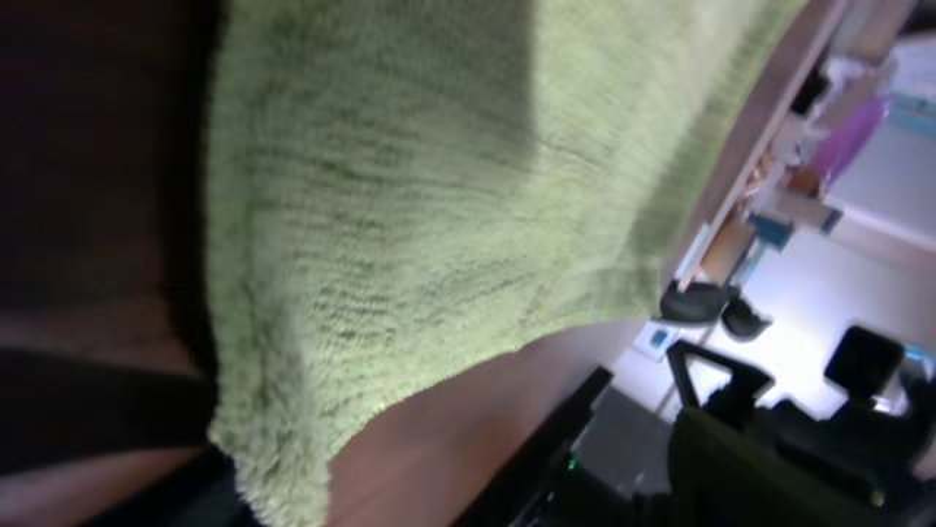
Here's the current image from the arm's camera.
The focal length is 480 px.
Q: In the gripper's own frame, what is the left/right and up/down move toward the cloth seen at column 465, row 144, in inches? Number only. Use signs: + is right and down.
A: (0.0, -2.0)
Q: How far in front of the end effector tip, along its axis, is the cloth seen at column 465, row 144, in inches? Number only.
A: 1.1
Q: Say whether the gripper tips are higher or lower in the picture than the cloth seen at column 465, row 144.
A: lower
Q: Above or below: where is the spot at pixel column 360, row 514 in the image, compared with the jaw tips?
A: below
